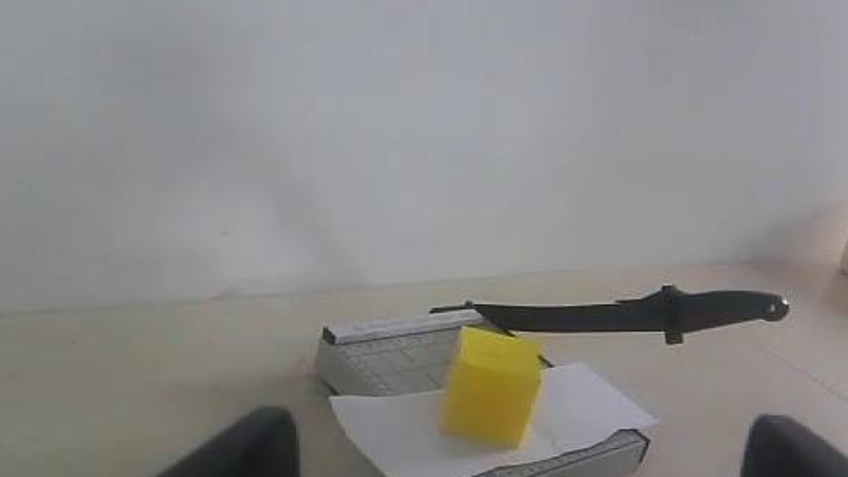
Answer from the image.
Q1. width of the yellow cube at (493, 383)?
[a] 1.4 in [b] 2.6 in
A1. [b] 2.6 in

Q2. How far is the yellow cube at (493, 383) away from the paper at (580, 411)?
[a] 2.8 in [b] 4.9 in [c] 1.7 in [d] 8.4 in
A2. [b] 4.9 in

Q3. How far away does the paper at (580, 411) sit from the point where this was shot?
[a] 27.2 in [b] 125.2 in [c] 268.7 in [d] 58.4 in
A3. [a] 27.2 in

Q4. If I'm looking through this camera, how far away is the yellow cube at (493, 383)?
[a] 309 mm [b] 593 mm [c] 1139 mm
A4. [b] 593 mm

